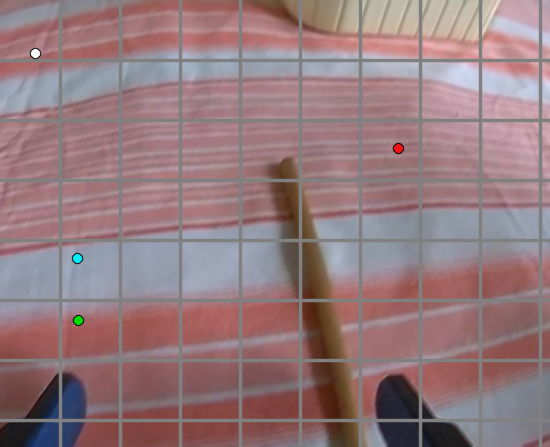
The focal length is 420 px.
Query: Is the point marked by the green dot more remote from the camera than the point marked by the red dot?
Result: no
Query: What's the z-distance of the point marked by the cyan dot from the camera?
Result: 14.1 cm
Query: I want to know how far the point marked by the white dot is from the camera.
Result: 19.7 cm
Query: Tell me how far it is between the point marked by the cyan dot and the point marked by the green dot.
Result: 2.4 cm
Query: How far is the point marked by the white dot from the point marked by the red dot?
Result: 20.3 cm
